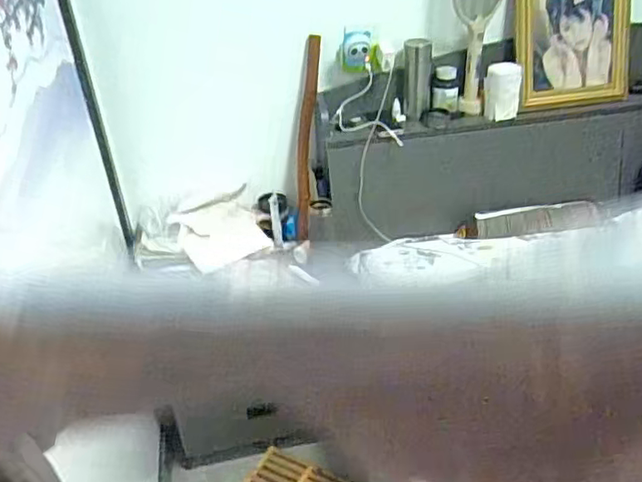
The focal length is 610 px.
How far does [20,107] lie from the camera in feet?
3.029

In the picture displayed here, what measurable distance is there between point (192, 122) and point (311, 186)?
1.211 feet

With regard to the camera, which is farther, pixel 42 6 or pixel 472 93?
pixel 472 93

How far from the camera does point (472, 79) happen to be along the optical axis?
1620mm

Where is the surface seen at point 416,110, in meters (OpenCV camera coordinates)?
(0.256, -0.350, 1.612)

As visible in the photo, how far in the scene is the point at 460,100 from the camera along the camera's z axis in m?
1.642

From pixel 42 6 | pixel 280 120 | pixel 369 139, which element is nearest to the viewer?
pixel 42 6

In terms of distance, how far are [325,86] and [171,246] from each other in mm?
570

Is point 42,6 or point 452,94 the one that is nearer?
point 42,6

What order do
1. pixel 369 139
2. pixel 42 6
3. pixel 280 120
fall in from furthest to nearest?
pixel 280 120 > pixel 369 139 > pixel 42 6

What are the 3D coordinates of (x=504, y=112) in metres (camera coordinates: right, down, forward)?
(0.487, -0.340, 1.586)

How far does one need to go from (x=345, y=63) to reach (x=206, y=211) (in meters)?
0.526

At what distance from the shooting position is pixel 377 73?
1.546 metres

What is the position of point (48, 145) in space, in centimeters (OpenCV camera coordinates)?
(-46.6, -16.5, 106.5)

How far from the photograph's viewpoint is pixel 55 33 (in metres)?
1.210

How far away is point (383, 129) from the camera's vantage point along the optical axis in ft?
4.957

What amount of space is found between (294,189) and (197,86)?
371mm

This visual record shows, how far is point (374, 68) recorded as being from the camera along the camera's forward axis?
1.543m

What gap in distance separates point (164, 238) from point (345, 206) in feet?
1.536

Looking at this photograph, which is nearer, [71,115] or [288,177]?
[71,115]

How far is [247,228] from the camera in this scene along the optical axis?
1.674 meters

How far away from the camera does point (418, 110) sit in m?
1.616

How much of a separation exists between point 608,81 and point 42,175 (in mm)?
1475
